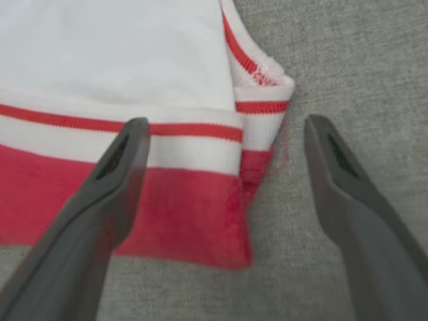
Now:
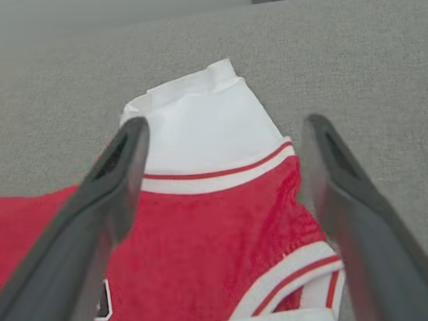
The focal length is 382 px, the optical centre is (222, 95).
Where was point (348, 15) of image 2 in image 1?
out of view
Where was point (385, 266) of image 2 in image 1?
on the gripper
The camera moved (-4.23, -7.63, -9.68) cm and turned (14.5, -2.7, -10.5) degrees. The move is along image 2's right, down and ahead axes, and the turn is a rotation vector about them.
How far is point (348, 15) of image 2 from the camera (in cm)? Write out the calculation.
Match in image 1: out of view, so can't triangulate
Estimated depth ~ 36.6 cm
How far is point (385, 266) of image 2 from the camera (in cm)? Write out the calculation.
Match in image 1: it moves with the camera, so can't triangulate
Estimated depth ~ 6.6 cm
